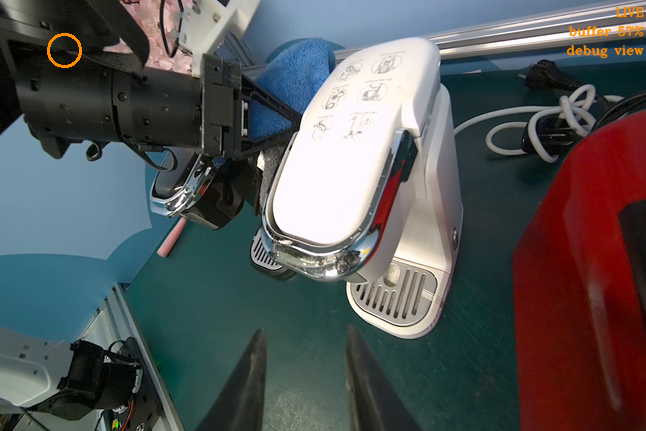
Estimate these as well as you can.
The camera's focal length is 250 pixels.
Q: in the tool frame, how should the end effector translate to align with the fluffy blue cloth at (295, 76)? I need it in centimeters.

0.6 cm to the left, then 9.1 cm up

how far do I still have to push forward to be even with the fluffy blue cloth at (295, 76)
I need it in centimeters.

20.3 cm

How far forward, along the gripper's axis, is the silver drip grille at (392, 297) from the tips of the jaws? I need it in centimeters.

17.2 cm

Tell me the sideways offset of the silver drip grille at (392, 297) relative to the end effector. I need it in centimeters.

11.5 cm to the right

